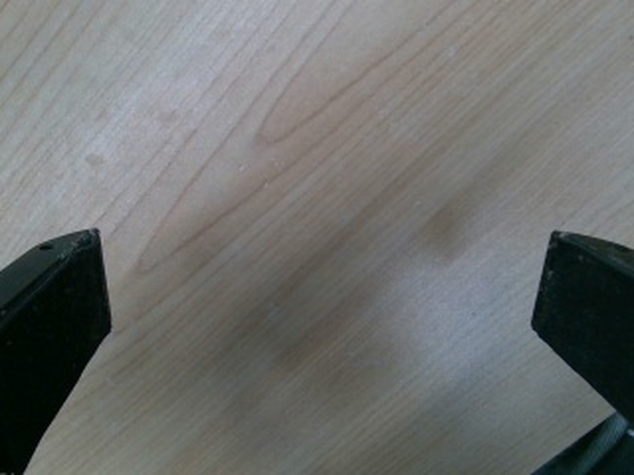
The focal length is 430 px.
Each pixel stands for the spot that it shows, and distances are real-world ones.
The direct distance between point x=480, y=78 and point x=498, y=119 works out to 1 cm.
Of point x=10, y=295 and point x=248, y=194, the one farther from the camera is point x=248, y=194.
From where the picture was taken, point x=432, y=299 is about 12 cm away.
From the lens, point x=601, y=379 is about 8 cm away.
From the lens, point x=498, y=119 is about 12 cm away.
